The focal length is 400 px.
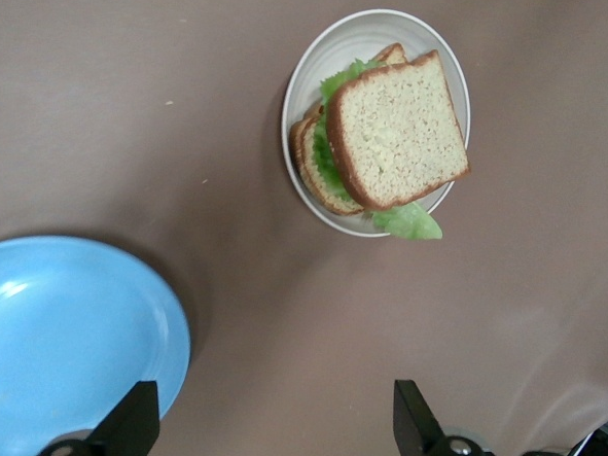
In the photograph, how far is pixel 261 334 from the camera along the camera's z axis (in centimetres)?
38.9

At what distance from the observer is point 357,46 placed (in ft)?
1.16

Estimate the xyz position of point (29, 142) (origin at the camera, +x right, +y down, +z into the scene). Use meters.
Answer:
(-0.198, -0.061, 0.286)

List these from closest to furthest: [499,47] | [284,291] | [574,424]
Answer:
[284,291] → [499,47] → [574,424]

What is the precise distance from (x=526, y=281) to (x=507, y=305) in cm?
4.0

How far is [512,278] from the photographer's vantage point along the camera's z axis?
0.51 metres

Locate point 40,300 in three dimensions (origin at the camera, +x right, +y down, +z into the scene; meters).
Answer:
(-0.202, 0.055, 0.301)

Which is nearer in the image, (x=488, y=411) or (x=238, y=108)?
(x=238, y=108)

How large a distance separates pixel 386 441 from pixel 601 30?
55.5 centimetres

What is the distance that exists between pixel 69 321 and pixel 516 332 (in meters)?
0.53

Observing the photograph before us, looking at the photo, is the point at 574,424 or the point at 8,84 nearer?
the point at 8,84

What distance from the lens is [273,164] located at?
0.36 meters

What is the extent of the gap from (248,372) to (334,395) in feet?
0.36

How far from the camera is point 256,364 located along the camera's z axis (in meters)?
0.40

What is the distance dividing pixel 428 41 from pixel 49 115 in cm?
32.3

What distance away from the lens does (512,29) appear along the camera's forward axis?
0.42m

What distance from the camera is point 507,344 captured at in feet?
1.75

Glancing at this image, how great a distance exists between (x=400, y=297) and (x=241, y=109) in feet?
0.86

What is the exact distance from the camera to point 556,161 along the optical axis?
49.1 cm

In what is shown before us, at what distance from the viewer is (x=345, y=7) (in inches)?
13.86

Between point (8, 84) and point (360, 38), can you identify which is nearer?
point (8, 84)

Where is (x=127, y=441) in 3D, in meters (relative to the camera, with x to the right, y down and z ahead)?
(-0.055, 0.066, 0.121)

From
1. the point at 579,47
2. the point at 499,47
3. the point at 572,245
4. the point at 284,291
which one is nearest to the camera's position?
the point at 284,291
